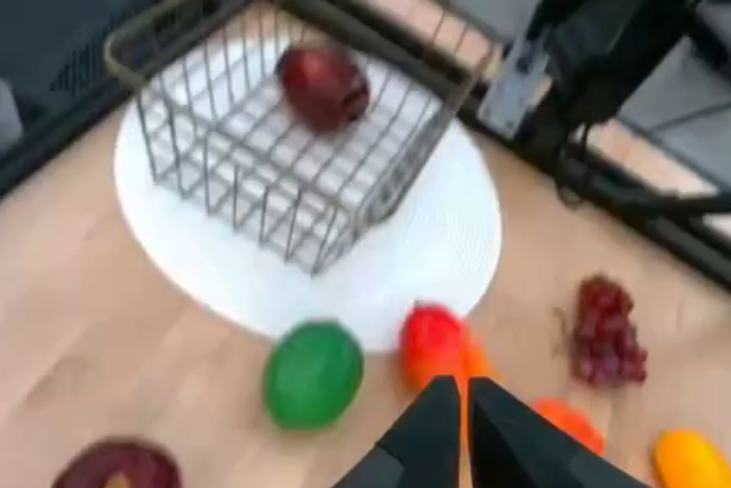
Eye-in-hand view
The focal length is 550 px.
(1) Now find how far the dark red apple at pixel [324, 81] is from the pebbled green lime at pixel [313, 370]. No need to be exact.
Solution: Approximately 27 centimeters.
